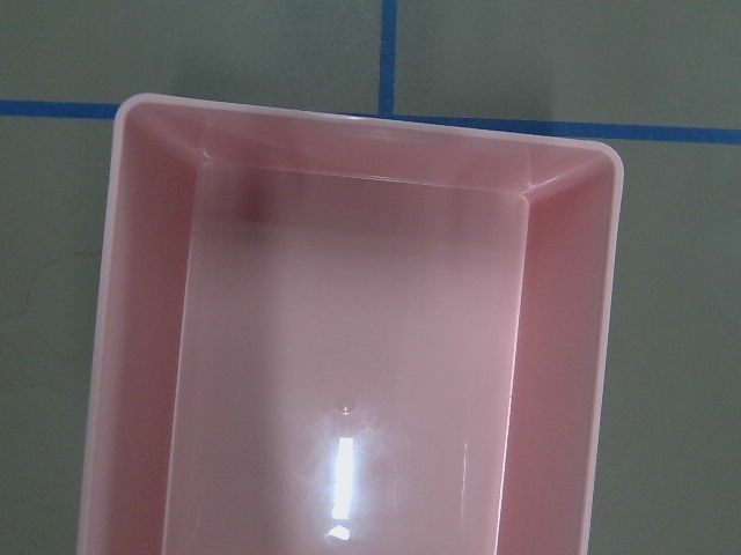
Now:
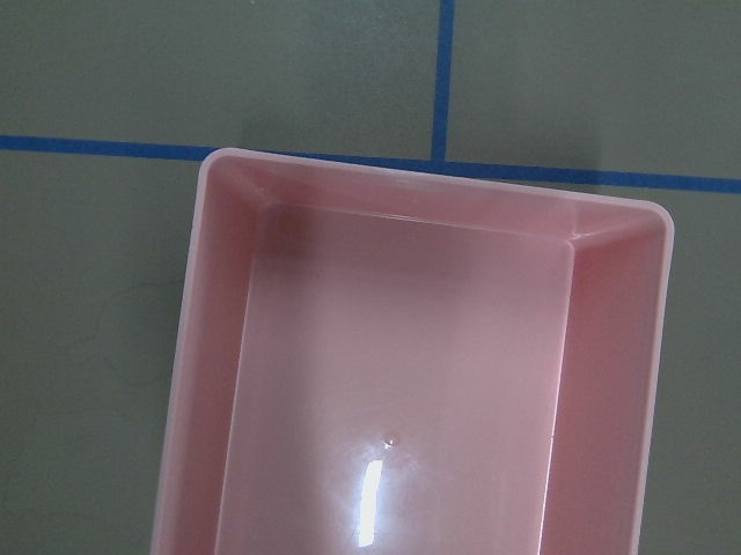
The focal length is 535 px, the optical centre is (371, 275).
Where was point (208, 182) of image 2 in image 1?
[126, 133]
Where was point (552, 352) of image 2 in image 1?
[509, 310]
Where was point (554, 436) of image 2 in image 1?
[512, 396]
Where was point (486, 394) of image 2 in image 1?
[442, 356]
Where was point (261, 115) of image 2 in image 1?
[195, 68]
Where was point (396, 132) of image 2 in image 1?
[341, 85]
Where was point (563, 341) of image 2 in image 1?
[519, 299]
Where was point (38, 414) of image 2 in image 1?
out of view
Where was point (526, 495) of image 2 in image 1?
[485, 457]
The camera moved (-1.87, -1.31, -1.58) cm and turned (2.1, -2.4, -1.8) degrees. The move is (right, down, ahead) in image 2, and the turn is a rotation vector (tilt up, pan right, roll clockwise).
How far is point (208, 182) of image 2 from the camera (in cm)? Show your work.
In image 1: (126, 133)
Lens distortion: small
With the camera's turn undone = (126, 133) rotated by (-2.1, 2.4, 1.8) degrees = (159, 149)
Disparity in x = 159 − 208 = -49 px
Pixels from centre = 159 − 371 = -212 px
Depth = (focal length × move right − pixels from centre × move ahead) ÷ disparity = (535 × (-1.87) − (-212) × (-1.58)) ÷ (-49) = (-1000.45 − 334.96) ÷ (-49) = -1335.41 ÷ (-49) = 27.3 cm
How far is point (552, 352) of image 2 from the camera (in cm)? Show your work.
In image 1: (509, 310)
Lens distortion: small
With the camera's turn undone = (509, 310) rotated by (-2.1, 2.4, 1.8) degrees = (532, 335)
Disparity in x = 532 − 552 = -20 px
Pixels from centre = 532 − 371 = 161 px
Depth = (focal length × move right − pixels from centre × move ahead) ÷ disparity = (535 × (-1.87) − 161 × (-1.58)) ÷ (-20) = (-1000.45 − (-254.38)) ÷ (-20) = -746.07 ÷ (-20) = 37.3 cm
